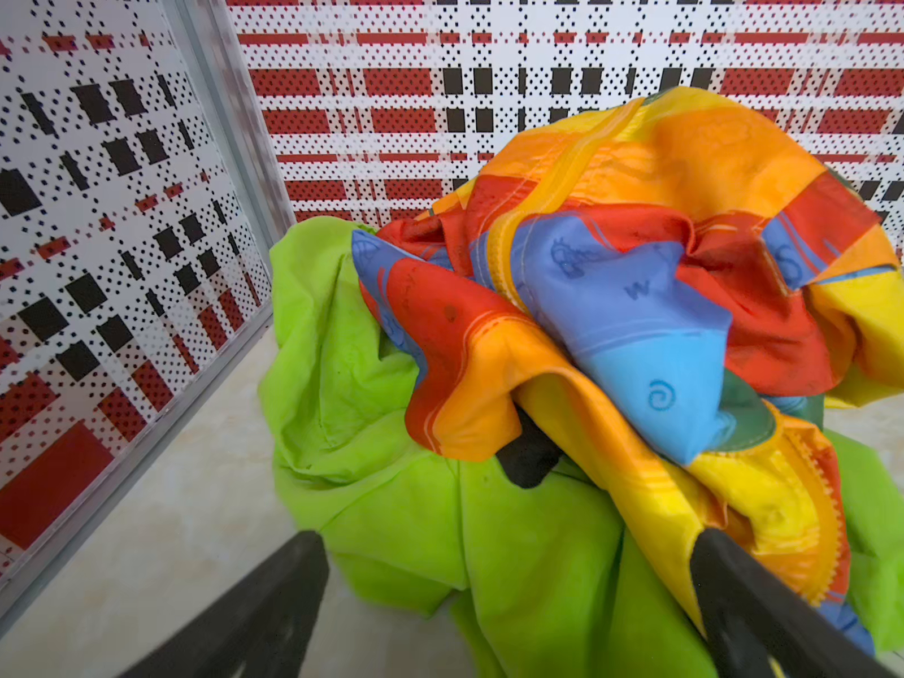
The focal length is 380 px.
the rainbow fabric at column 652, row 286 is the destination; in depth from the camera, the lime-green cloth at column 430, row 528 goes closer
If the lime-green cloth at column 430, row 528 were picked up and set down at the rainbow fabric at column 652, row 286, it would have traveled across the image to the right.
In this shot, the vertical image direction of the lime-green cloth at column 430, row 528 with respect to the rainbow fabric at column 652, row 286 is down.
